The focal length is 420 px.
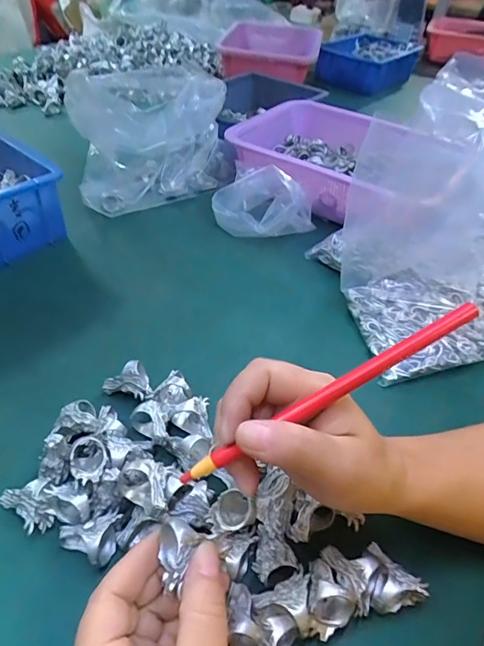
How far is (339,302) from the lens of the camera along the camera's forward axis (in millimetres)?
459

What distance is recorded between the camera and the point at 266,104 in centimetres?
81.1

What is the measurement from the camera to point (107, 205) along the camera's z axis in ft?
1.873

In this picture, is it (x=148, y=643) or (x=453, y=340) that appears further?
(x=453, y=340)

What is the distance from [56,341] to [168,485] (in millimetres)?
196

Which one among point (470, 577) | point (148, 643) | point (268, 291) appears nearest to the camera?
point (148, 643)

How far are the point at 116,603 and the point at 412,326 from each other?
331mm

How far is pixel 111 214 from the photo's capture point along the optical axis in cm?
57.0

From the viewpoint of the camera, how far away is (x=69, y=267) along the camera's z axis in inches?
19.25

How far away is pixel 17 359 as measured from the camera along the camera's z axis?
0.382 m

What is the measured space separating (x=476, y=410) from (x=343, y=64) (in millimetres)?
870

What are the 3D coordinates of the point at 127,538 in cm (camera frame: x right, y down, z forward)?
(-7.3, 13.7, 26.7)

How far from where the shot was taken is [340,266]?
1.596 ft

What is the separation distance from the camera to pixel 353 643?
0.803ft

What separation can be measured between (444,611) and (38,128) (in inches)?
36.70

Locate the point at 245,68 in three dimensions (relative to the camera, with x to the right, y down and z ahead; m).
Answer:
(0.008, -0.569, 0.935)

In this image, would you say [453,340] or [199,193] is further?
[199,193]

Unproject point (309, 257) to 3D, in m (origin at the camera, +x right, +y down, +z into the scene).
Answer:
(0.083, -0.081, 0.519)

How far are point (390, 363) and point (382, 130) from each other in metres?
0.484

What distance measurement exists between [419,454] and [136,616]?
0.579 ft

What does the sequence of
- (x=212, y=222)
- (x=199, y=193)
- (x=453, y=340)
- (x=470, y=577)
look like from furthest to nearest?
(x=199, y=193), (x=212, y=222), (x=453, y=340), (x=470, y=577)

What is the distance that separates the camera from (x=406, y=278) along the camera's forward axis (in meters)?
0.448
